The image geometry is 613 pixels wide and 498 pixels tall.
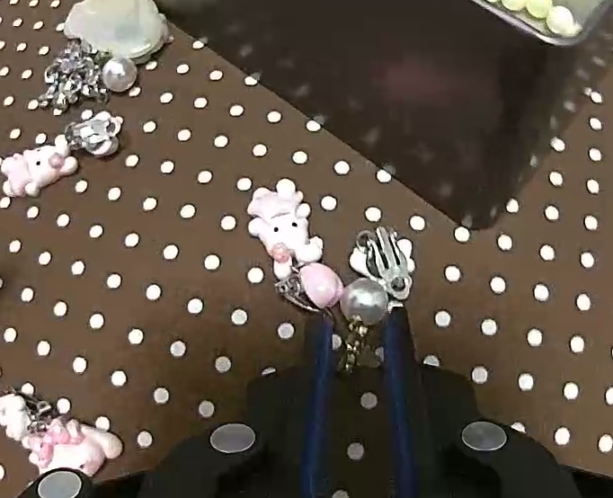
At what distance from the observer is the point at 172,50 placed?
174mm

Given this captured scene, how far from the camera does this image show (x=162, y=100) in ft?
0.54

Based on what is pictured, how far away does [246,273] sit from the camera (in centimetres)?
14.1

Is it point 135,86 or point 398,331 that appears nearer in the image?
point 398,331

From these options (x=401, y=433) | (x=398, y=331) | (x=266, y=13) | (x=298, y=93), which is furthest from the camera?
(x=298, y=93)

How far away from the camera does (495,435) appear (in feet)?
0.26

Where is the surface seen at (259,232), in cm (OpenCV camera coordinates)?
(-1.2, -0.4, 14.2)

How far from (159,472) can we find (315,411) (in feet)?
0.09

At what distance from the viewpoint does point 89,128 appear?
0.15m

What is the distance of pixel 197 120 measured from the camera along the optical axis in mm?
161

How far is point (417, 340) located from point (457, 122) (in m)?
0.05

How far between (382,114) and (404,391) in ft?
0.22

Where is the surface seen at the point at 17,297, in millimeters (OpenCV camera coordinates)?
(-81, 15, 141)

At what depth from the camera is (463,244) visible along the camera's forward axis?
0.461 feet

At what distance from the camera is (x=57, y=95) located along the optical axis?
0.537 ft

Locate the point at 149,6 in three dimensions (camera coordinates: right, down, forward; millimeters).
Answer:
(-55, -81, 172)

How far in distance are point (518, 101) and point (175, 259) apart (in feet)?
0.30

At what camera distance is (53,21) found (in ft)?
0.61

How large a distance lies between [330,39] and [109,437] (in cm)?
10.7

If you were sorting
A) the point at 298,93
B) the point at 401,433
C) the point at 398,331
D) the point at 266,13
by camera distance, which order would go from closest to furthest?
1. the point at 401,433
2. the point at 398,331
3. the point at 266,13
4. the point at 298,93

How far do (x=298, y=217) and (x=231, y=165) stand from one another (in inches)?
1.06

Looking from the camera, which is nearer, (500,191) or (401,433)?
(401,433)
